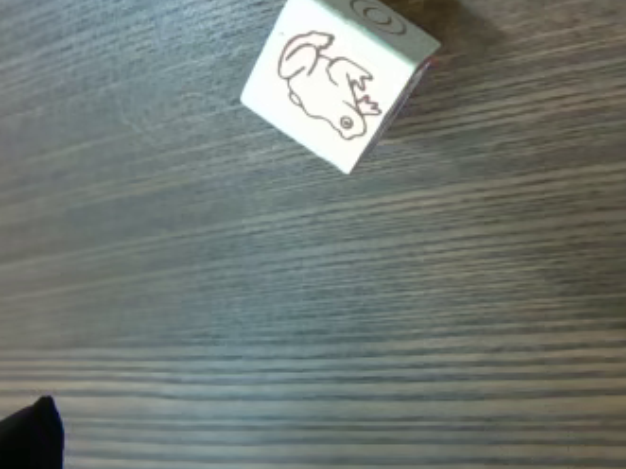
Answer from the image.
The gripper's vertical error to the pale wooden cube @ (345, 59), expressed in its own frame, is 4.7 cm up.
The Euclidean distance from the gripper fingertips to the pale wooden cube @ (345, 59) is 7.3 cm.
